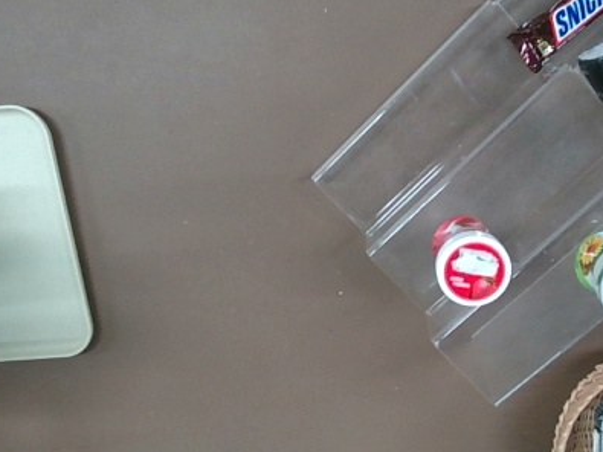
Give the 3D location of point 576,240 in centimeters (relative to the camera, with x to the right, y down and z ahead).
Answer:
(26.8, 1.4, 56.5)

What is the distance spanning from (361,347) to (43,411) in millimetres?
359

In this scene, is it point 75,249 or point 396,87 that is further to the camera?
point 75,249

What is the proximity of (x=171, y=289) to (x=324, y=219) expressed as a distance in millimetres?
177

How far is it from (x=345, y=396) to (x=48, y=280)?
0.330 meters

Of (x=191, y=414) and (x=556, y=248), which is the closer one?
(x=556, y=248)

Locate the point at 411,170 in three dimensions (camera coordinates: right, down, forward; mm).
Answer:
(107, -54, 583)

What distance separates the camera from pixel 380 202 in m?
0.594

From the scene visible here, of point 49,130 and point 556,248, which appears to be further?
point 49,130

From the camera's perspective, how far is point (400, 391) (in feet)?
2.075

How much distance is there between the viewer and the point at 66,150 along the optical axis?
0.631 meters

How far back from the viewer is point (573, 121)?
0.552 m

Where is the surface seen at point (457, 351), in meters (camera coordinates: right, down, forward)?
(0.160, 0.130, 0.607)

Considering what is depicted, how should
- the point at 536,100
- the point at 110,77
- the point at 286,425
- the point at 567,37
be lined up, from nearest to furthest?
the point at 567,37 < the point at 536,100 < the point at 110,77 < the point at 286,425

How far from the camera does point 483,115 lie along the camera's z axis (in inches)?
22.09

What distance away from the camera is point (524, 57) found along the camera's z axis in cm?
49.1

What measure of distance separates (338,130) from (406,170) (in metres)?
0.076

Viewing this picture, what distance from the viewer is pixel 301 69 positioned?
1.894ft

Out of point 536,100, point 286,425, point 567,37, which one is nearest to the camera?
point 567,37

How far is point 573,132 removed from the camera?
555mm

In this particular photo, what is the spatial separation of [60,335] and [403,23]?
1.547ft

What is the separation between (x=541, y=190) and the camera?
1.876ft

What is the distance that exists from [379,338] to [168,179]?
0.266 meters
